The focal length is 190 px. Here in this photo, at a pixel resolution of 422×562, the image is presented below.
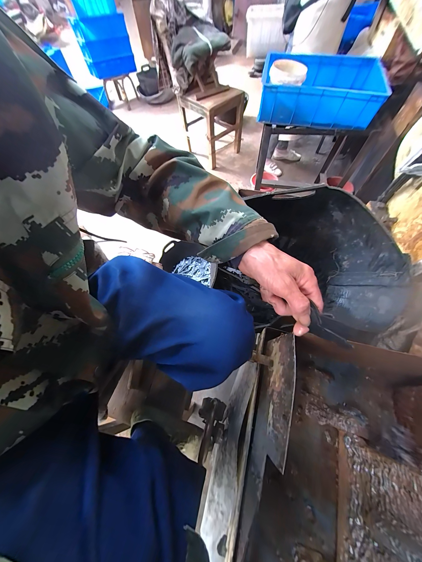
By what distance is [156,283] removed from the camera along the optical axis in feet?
0.91

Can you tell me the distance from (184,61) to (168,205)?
6.501 ft

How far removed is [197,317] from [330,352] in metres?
0.29

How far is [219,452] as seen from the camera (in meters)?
0.41

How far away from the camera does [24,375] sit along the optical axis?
0.22m

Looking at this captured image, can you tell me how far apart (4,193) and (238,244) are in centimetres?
23.0

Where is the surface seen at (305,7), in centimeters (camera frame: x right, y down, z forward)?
(49.9, -145.2, 100.4)

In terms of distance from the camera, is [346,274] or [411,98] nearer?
[346,274]

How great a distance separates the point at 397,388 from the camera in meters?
0.36

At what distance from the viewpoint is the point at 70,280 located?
7.82 inches

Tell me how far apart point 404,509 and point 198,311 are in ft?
1.16

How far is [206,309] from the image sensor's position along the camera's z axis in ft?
0.74

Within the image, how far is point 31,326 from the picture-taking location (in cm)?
22.8

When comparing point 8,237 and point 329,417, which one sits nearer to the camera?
point 8,237

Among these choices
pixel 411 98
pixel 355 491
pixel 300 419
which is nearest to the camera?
pixel 355 491

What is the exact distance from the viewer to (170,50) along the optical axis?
1480mm

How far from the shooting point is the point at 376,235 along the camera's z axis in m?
0.42

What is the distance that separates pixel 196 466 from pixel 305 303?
44.9cm

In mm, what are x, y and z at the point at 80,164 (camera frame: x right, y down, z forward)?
(-145, -129, 210)

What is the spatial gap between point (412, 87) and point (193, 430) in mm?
1886

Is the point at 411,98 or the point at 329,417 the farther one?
the point at 411,98

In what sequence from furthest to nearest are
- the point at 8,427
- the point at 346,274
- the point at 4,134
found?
the point at 346,274, the point at 8,427, the point at 4,134

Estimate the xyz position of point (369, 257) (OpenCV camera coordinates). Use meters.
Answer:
(0.383, -0.057, 0.458)
